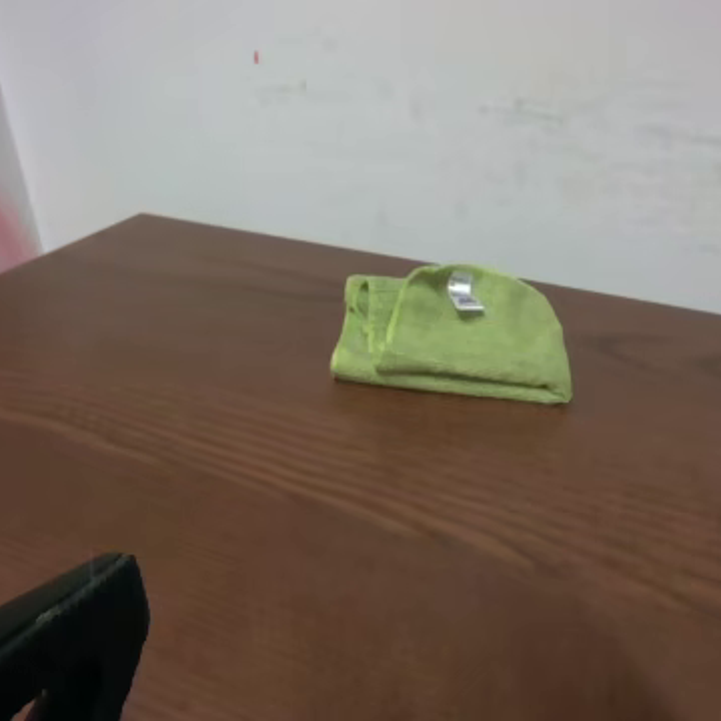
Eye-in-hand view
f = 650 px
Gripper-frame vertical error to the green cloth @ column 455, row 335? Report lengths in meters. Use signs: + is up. -0.118
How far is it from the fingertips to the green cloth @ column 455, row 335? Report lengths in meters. 0.378
